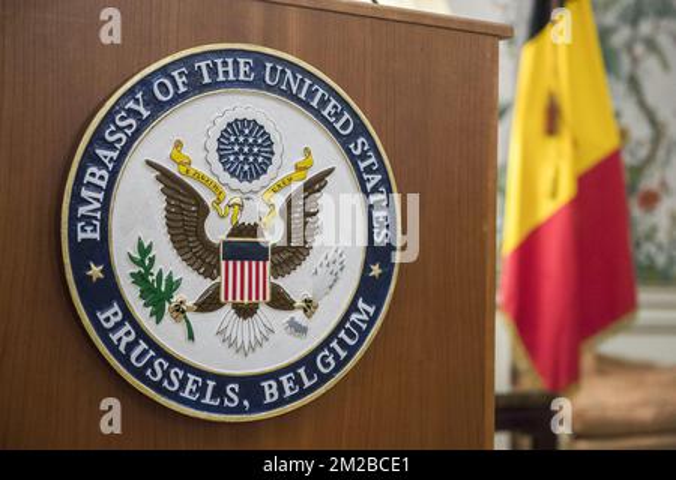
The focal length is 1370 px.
For the circular embassy seal plaque at x=230, y=231, the width is 0.4m.
The striped shield at x=245, y=270 is at a depth of 1.3m.
Going straight from the olive branch at x=155, y=284 to the circular embassy seal plaque at x=230, y=231 covers 0.1m.
The longest visible dimension of the olive branch at x=155, y=284 is 0.1m.
